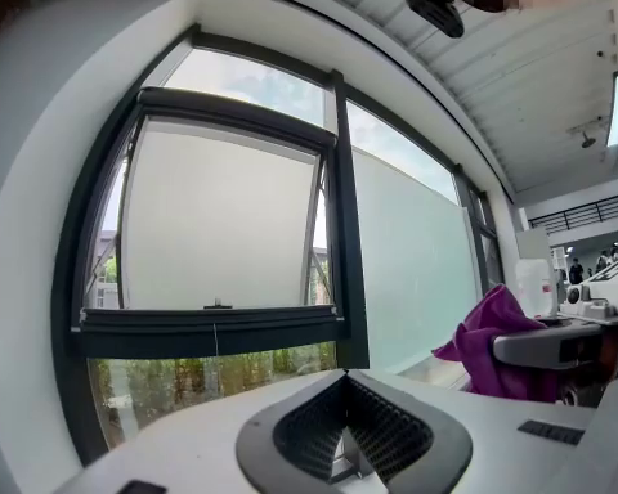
- Estimate how far from the lens the cloth seen at (x=479, y=362) is. Give it in inches.
- From the look of it, the cloth seen at (x=479, y=362) is 4 in from the camera.
- From where the camera stands, is the surface at (x=286, y=185) or the surface at (x=340, y=309) closer?
- Measured from the camera, the closer of the surface at (x=286, y=185) and the surface at (x=340, y=309) is the surface at (x=340, y=309).
- Figure out whether the surface at (x=506, y=218) or the surface at (x=313, y=311) is nearer the camera.
- Of the two, the surface at (x=313, y=311) and the surface at (x=506, y=218), the one nearest the camera is the surface at (x=313, y=311).
